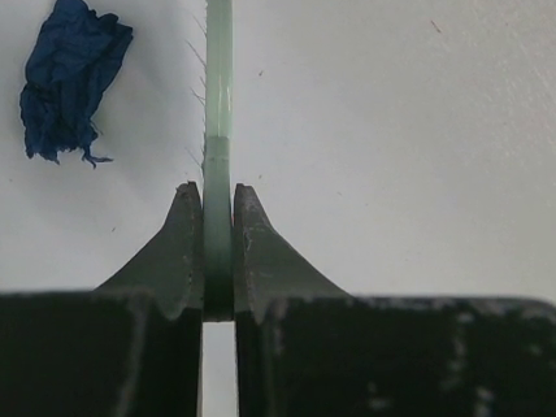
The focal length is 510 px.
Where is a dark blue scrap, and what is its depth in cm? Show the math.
Location: (79, 50)
Edge pixels: (60, 151), (87, 5)
Span in the image = √((87 − 60)² + (151 − 5)²) = 148 px
Physical span ≈ 10.1 cm
Distance = focal length × physical span / span in the image = 510 × 10.1 / 148 = 34.8 cm
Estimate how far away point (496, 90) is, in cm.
33.6
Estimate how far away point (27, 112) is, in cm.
34.5
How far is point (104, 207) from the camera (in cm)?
37.0
